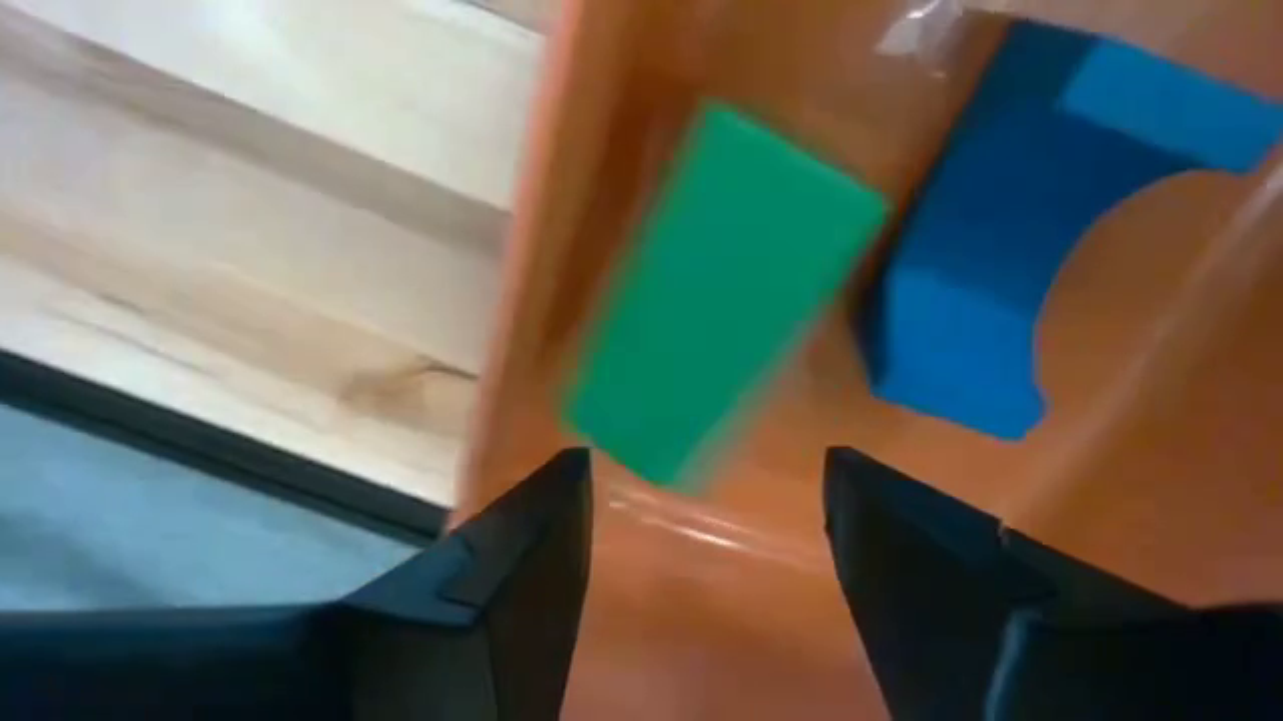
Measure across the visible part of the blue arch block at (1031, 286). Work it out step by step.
Real size ~ 6.6 cm
Opposite edges: (956, 423), (1159, 57)
Size in the image = sqrt((1159 - 956)**2 + (423 - 57)**2) = 419 px
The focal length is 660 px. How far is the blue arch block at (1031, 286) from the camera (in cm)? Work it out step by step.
Distance = focal length * real size / size in the image = 660 * 6.6 / 419 = 10.4 cm
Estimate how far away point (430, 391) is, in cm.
17.1
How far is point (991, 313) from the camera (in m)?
0.116
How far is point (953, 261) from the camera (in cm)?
11.3
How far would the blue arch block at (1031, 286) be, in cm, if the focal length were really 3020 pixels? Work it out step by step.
Distance = focal length * real size / size in the image = 3020 * 6.6 / 419 = 47.6 cm
